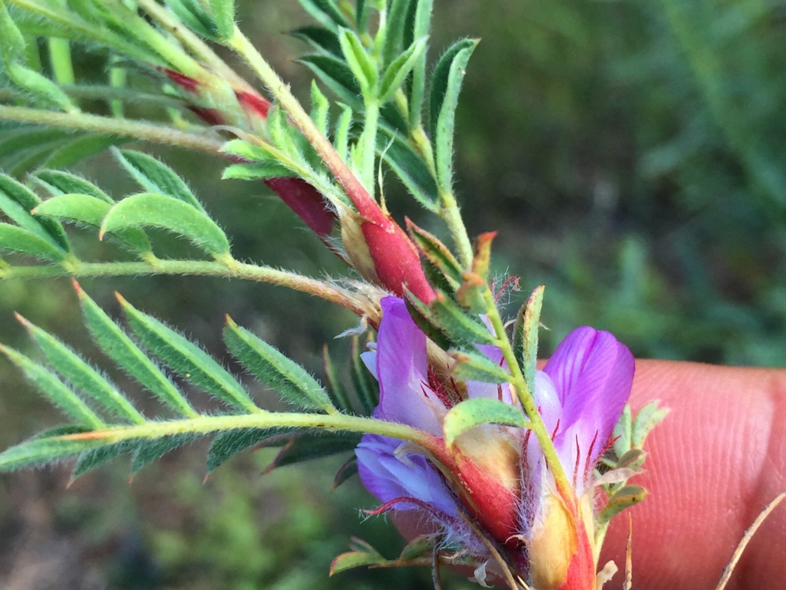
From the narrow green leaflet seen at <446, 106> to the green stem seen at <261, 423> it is 26 millimeters.
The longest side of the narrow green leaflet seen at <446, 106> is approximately 11 millimeters.
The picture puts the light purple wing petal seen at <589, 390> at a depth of 66 millimeters.
